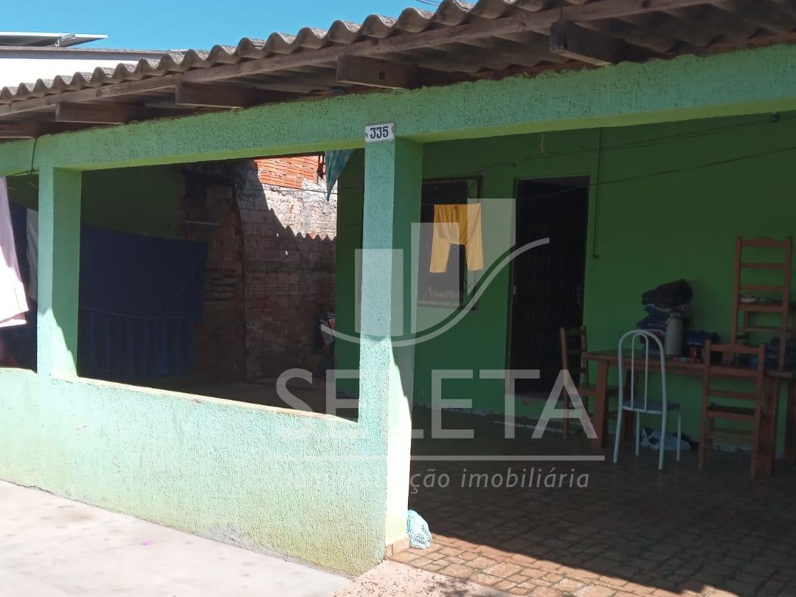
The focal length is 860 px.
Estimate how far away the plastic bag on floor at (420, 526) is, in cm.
459.8
